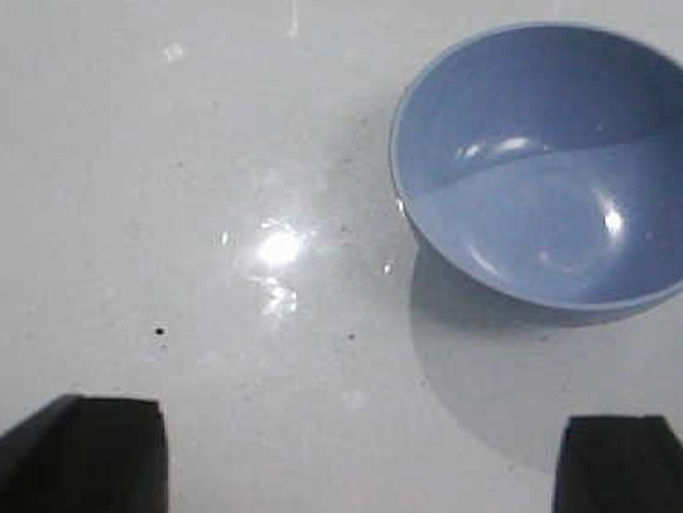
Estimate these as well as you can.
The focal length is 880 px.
Checking: how far is pixel [28, 293] from pixel [71, 317]?
A. 7mm
B. 23mm
C. 12mm
D. 42mm
B

Checking: how far is pixel [611, 268] from pixel [183, 235]?
A. 352mm
B. 49mm
C. 95mm
D. 183mm
D

Checking: how far is pixel [378, 293] from pixel [479, 450]?
A. 48mm
B. 77mm
C. 124mm
D. 198mm
B

Report the depth value at pixel [300, 64].
A. 433mm
B. 726mm
A

Tell me the distance from the camera to pixel [611, 268].
A. 796mm
B. 368mm
B

